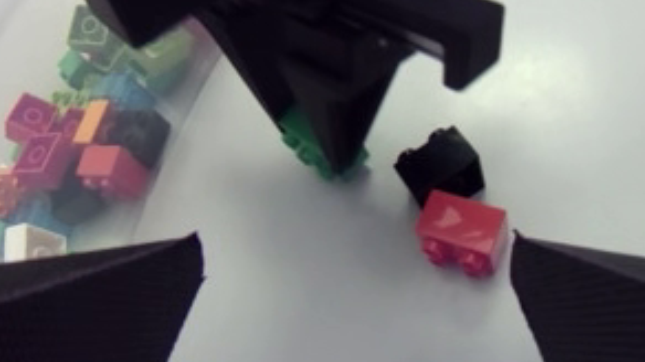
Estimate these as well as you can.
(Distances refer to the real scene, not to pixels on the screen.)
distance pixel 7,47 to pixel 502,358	9.7 in
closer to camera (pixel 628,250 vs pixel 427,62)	pixel 628,250
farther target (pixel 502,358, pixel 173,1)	pixel 502,358
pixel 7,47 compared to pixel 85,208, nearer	pixel 7,47
